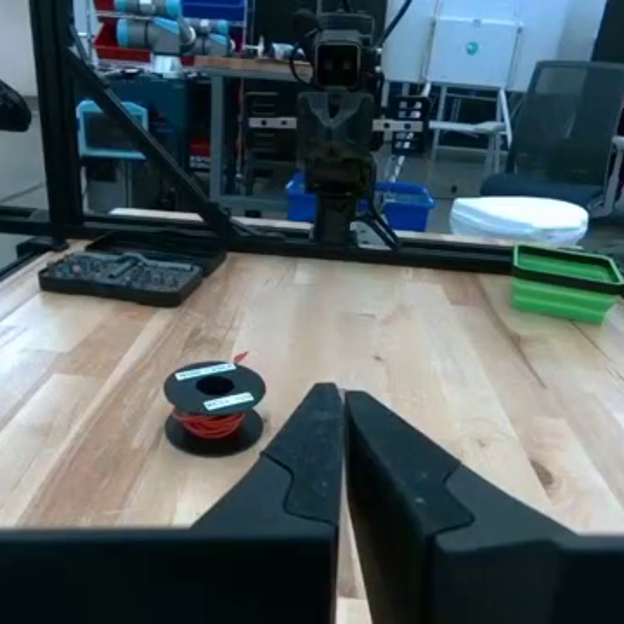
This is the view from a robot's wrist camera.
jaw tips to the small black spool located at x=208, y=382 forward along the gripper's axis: 24.3 centimetres
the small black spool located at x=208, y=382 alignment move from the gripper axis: Left: 6.6 centimetres, down: 12.0 centimetres
